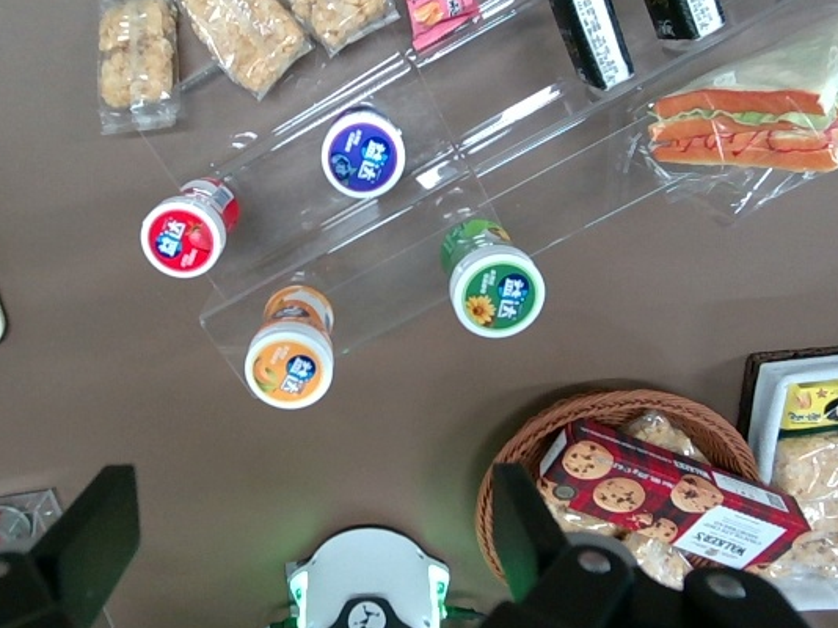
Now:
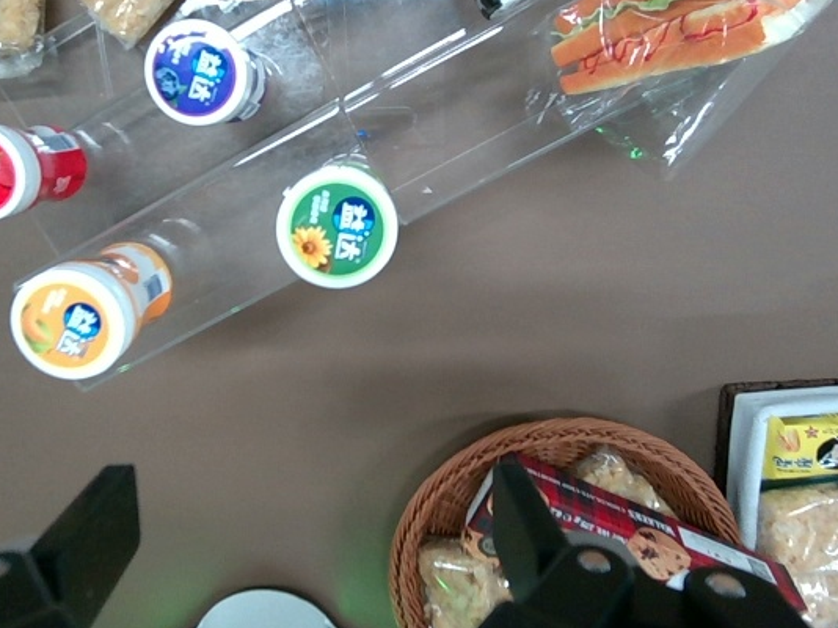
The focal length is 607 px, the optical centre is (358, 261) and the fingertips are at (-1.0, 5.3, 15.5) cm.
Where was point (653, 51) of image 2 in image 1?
[741, 149]
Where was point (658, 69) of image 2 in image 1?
[744, 164]
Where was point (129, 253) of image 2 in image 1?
[305, 298]
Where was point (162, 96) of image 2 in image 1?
[335, 176]
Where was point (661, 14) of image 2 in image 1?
[751, 127]
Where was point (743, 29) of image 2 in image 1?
[818, 154]
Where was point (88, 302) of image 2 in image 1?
[306, 354]
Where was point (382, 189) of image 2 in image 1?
[536, 267]
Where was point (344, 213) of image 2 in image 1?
[506, 286]
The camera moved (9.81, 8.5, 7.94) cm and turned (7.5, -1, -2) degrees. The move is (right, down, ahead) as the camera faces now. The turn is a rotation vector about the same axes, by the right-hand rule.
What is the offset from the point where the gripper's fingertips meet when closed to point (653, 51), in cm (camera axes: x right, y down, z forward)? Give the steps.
Match in image 1: (741, 149)
Lens distortion: small
Corrected for the turn = (741, 149) rotated by (-7.5, 1, 2) degrees = (753, 242)
Parallax in y = 242 - 51 = 191 px
Pixels from centre = 242 - 261 = -19 px
Depth = (focal length * move down - pixels from centre * move ahead) / parallax = (607 * 8.5 - (-19) * 7.94) / 191 = (5159.5 - (-150.86)) / 191 = 5310.36 / 191 = 27.8 cm
Right of the camera ≈ 13.7 cm
Down from the camera ≈ -9.8 cm
From the fingertips = (right, down, depth) - fingertips = (13.7, -9.8, 27.8) - (-1.0, 5.3, 15.5) = (14.7, -15.1, 12.3) cm
Between the fingers? no
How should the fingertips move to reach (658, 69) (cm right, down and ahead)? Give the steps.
Match in image 1: (744, 164)
Lens distortion: small
Corrected for the turn = (744, 164) rotated by (-7.5, 1, 2) degrees = (757, 257)
Parallax in y = 257 - 69 = 188 px
Pixels from centre = 257 - 261 = -4 px
Depth = (focal length * move down - pixels from centre * move ahead) / parallax = (607 * 8.5 - (-4) * 7.94) / 188 = (5159.5 - (-31.76)) / 188 = 5191.26 / 188 = 27.6 cm
Right of the camera ≈ 13.8 cm
Down from the camera ≈ -8.8 cm
From the fingertips = (right, down, depth) - fingertips = (13.8, -8.8, 27.6) - (-1.0, 5.3, 15.5) = (14.8, -14.1, 12.1) cm
Between the fingers? no
